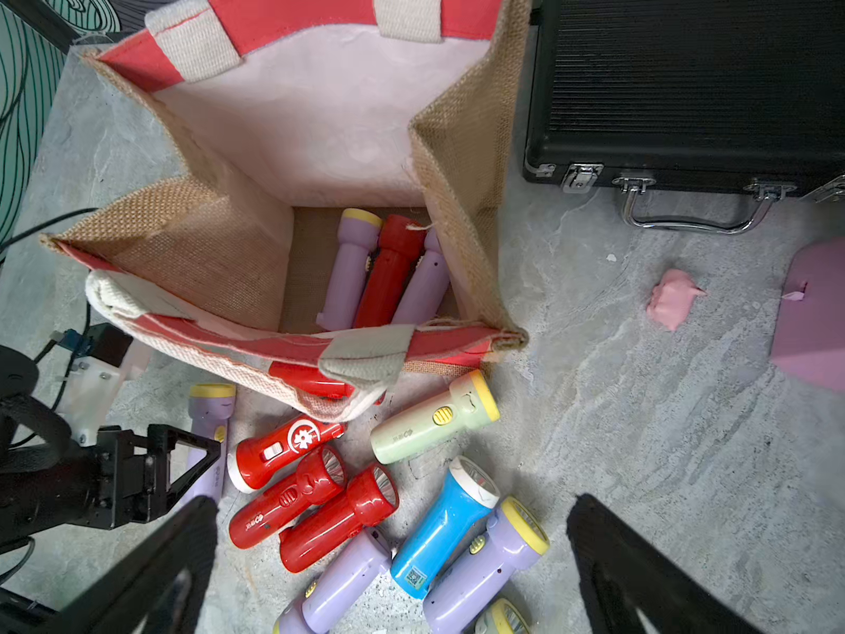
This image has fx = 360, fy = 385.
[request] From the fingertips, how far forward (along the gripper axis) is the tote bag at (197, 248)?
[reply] 178 millimeters
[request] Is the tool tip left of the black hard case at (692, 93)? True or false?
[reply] true
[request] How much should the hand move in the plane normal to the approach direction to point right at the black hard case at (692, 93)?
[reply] right: 263 millimeters, up: 109 millimeters
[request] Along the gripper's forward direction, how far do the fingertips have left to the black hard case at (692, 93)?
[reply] 292 millimeters
